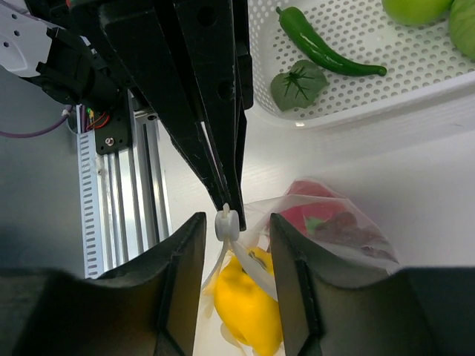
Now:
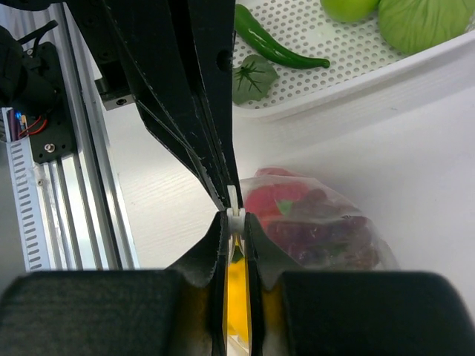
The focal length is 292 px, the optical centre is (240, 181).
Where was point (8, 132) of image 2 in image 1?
[79, 125]
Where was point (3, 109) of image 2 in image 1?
[77, 105]
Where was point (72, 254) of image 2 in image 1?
[120, 238]
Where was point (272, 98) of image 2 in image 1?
[319, 106]
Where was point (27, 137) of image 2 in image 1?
[92, 130]
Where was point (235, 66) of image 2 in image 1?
[285, 71]
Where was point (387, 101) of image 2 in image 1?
[451, 115]
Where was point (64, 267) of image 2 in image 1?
[112, 249]
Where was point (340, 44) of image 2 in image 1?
[401, 50]
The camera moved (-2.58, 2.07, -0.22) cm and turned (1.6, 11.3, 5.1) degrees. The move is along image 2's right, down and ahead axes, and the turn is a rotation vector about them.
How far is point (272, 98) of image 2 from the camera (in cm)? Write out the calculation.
Same point in image 1: (319, 106)
Lens distortion: small
With the camera's turn undone = (319, 106) rotated by (-1.6, -11.3, -5.1) degrees = (253, 113)
Disparity in x = 253 − 272 = -19 px
Pixels from centre = 253 − 240 = 13 px
Depth = (focal length × move right − pixels from centre × move ahead) / disparity = (292 × (-2.58) − 13 × (-0.22)) / (-19) = (-753.36 − (-2.86)) / (-19) = -750.5 / (-19) = 39.5 cm
